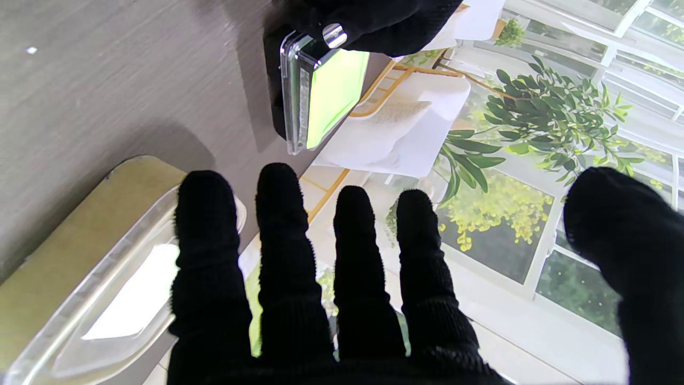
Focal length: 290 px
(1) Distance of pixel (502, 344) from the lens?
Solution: Approximately 42.7 cm.
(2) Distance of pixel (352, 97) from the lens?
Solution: Approximately 40.2 cm.
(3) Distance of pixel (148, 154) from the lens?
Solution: Approximately 22.4 cm.
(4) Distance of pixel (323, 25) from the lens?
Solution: Approximately 21.1 cm.
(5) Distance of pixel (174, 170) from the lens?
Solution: Approximately 22.0 cm.
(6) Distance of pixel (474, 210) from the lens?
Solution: Approximately 50.4 cm.
